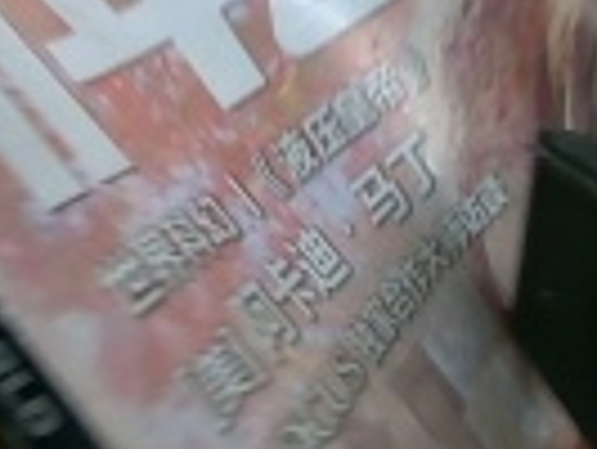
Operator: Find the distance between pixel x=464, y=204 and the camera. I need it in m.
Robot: 0.118 m.
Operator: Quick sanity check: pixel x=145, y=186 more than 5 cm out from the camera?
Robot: Yes.
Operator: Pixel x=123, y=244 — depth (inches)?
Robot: 3.3 in.
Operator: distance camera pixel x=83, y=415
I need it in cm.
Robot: 7.1 cm.
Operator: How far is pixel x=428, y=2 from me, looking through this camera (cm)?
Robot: 11.9 cm.
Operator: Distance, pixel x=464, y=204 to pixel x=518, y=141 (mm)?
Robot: 13 mm.
